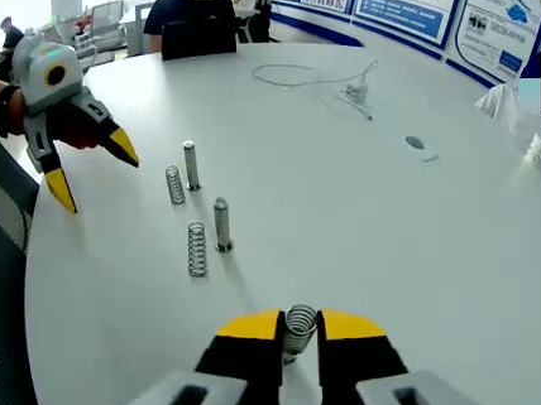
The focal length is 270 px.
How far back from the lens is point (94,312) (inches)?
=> Approximately 7.0 in
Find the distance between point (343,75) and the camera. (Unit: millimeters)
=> Approximately 644 mm
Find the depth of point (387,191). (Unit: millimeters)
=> Approximately 316 mm
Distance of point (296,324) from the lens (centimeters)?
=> Approximately 11.5 cm
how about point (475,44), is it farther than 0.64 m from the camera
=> Yes
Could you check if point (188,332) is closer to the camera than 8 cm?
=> No
